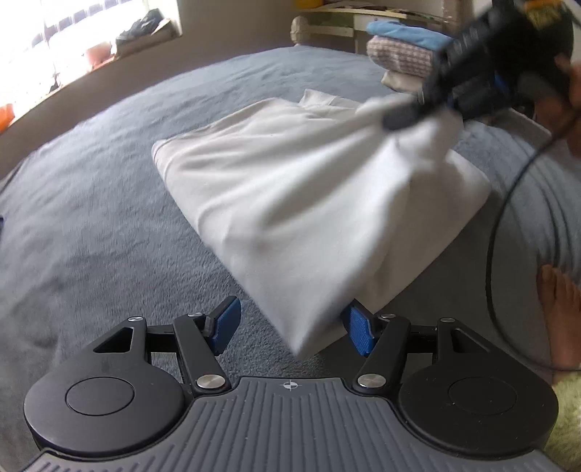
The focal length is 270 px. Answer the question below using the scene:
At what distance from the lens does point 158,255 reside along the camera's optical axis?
7.89 inches

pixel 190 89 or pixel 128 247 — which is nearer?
pixel 128 247

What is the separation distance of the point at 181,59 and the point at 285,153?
4.724ft

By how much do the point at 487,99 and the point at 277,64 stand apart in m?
0.640

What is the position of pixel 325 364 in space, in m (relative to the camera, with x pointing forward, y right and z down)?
(0.151, 0.021, 0.077)

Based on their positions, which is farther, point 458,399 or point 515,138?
point 515,138

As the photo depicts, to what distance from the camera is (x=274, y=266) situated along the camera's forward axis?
148mm

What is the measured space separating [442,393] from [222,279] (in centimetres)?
15.9

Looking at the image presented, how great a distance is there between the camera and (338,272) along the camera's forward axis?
136mm

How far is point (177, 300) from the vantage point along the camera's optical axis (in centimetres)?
17.3

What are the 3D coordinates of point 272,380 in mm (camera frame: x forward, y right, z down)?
(63, -5, 37)

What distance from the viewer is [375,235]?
141 millimetres

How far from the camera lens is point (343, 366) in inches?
5.91

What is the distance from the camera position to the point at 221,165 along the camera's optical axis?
21.2cm

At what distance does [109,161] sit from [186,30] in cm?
126.5

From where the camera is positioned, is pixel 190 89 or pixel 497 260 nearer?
pixel 497 260

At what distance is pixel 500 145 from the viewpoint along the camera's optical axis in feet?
0.975
